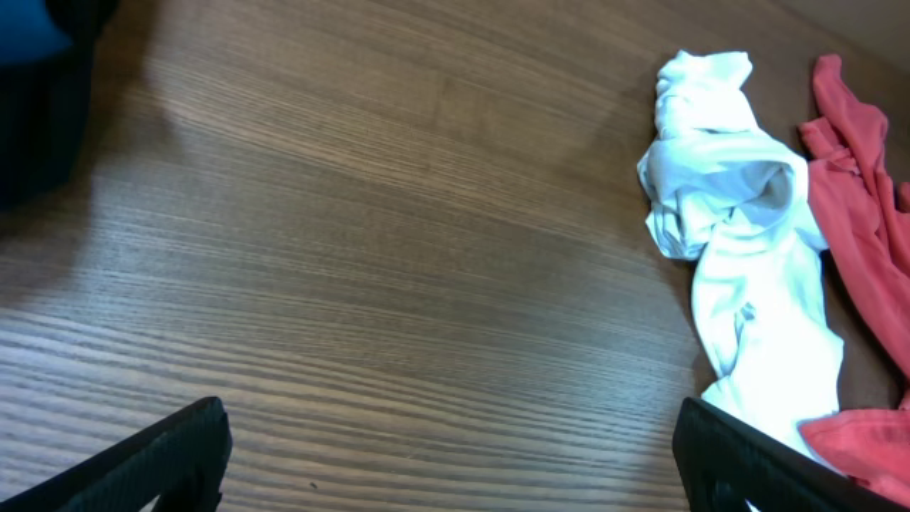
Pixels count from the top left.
Prompt: How far forward along the gripper's pointing direction does the white garment located at 725,178 sit relative to the gripper's fingertips? I need it in inches. Roughly is fine.
Response: 11 inches

Prompt: Relative to the gripper, how far over to the left or right is the white garment located at 725,178? I need it in inches. Roughly is fine.
Response: right by 9 inches

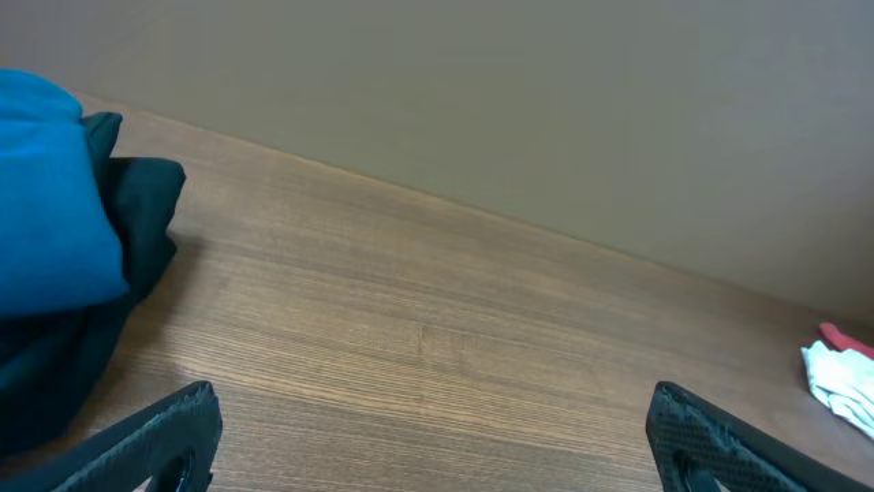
Prompt: How far forward along the gripper's pointing direction does the blue garment located at 62,275 sit relative to the gripper's fingertips? I need it in inches. Roughly is fine.
Response: 4 inches

Prompt: Relative to the gripper, how far over to the left or right is the blue garment located at 62,275? I need it in inches. Roughly is fine.
Response: left by 7 inches

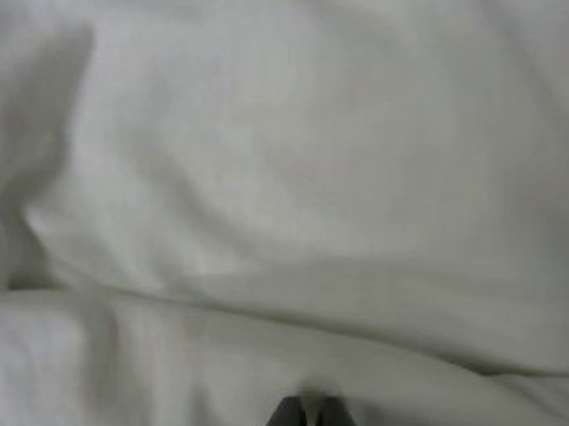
Prompt: How far forward along the gripper's pointing direction does the white cloth located at 418,178 sit relative to the gripper's fingertips? I need it in inches. Roughly is fine.
Response: 2 inches

Prompt: Relative to the gripper, how far over to the left or right is the white cloth located at 418,178? I need it in inches. Roughly is fine.
Response: right by 1 inch

